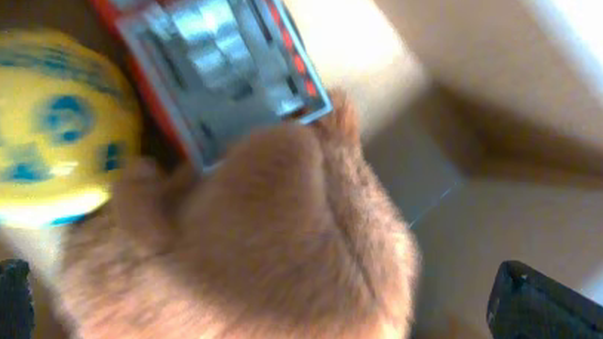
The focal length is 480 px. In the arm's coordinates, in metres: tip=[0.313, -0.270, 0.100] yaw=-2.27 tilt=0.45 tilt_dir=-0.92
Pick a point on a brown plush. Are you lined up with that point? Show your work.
Brown plush: pixel (239, 279)
Spot straight below the gripper: (238, 244)
Gap right in the image: about 0.001 m
Gap up in the image: about -0.009 m
Image right, in the arm's axes = (cos(yaw), sin(yaw)) = (cos(-2.27), sin(-2.27)) = (-0.644, -0.765)
Image up, in the arm's axes = (-sin(yaw), cos(yaw)) = (0.765, -0.644)
Move = gap right * image right + gap up * image up = 0.001 * (-0.644, -0.765) + (-0.009) * (0.765, -0.644) = (-0.008, 0.005) m
Target = tip + move = (0.313, -0.270) + (-0.008, 0.005) = (0.305, -0.265) m
Distance to move = sqrt((-0.008)^2 + 0.005^2) = 0.009 m
Lined up (within 0.02 m)? 0.009 < 0.02, so yes
